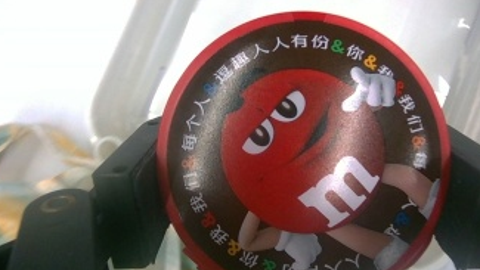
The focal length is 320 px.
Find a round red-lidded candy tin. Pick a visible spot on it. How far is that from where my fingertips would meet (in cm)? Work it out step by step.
Where the fingertips would meet: pixel (299, 150), depth ~ 11.2 cm
Round red-lidded candy tin: pixel (303, 149), depth ~ 7.9 cm
Forward = object depth - fingertip depth = 7.9 - 11.2 = -3.3 cm
Right of the fingertips ~ -0.2 cm
Down from the fingertips ~ -0.1 cm
Distance = sqrt(forward**2 + right**2 + down**2) = sqrt((-3.3)**2 + (-0.2)**2 + (-0.1)**2) = 3.3 cm
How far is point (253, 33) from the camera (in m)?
0.076
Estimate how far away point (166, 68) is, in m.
0.209
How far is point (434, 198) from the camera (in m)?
0.079
